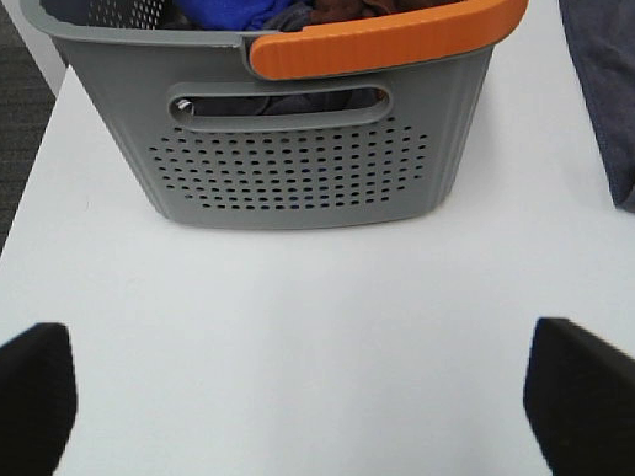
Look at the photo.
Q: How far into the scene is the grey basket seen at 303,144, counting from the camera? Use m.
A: ~0.346 m.
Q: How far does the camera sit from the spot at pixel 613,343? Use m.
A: ~0.387 m.
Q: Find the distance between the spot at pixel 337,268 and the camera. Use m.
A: ~0.422 m.
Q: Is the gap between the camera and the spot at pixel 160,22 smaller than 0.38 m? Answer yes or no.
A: No.
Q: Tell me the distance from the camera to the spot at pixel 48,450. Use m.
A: ~0.109 m.
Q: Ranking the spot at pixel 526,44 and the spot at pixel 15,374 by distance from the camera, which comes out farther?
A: The spot at pixel 526,44.
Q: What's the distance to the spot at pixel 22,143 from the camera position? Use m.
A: ~1.441 m.
